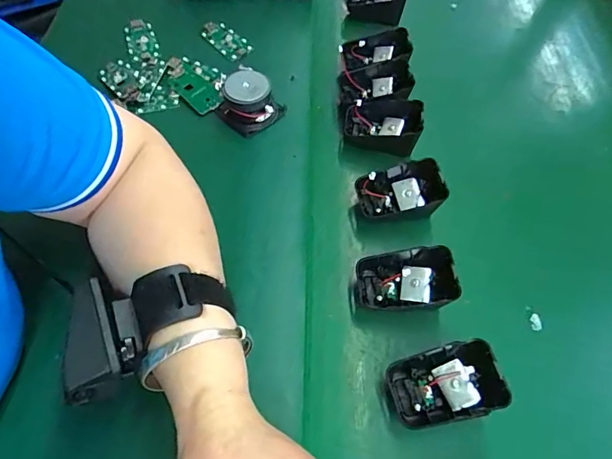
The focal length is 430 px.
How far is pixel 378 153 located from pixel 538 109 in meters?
0.676

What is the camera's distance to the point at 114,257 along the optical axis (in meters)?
0.296

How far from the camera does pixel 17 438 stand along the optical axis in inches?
11.41

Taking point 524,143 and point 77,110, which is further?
point 524,143

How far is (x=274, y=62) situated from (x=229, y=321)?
31.3 centimetres

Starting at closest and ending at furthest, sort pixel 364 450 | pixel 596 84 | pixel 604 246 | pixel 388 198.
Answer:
pixel 364 450, pixel 388 198, pixel 596 84, pixel 604 246

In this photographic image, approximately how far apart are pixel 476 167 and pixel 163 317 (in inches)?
39.51

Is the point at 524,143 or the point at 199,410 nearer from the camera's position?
the point at 199,410

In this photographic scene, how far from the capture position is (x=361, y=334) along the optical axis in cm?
32.5

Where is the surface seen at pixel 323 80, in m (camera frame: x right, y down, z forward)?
(0.018, -0.156, 0.451)

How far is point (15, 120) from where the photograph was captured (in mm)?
220

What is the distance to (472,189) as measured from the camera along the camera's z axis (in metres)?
1.091

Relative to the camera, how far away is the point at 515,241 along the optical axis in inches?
41.65

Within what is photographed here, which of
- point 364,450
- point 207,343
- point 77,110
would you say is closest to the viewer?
point 207,343

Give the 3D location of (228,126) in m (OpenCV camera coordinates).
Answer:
(-0.074, -0.098, 0.409)

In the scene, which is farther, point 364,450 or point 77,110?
point 364,450

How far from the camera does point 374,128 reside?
411mm

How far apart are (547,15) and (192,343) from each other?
0.876m

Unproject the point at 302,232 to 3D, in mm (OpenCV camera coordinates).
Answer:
(-3, 2, 346)

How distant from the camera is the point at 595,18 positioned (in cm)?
71.5

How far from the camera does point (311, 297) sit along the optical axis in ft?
1.081

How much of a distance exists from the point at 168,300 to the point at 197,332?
0.081 ft

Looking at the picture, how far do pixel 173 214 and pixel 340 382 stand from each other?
16.6cm
